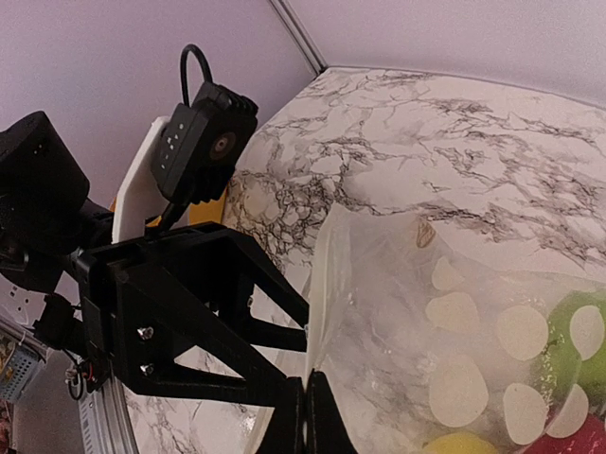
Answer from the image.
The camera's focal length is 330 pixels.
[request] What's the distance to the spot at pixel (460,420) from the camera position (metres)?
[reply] Approximately 0.190 metres
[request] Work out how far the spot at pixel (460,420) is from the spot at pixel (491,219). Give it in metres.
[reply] Approximately 0.185 metres
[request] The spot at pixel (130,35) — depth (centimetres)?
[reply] Approximately 51.9 centimetres
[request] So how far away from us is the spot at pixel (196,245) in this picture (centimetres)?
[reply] Approximately 16.2 centimetres
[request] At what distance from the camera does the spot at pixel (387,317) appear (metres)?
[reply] Approximately 0.275 metres
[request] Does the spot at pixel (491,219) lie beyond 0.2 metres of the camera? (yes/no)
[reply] Yes
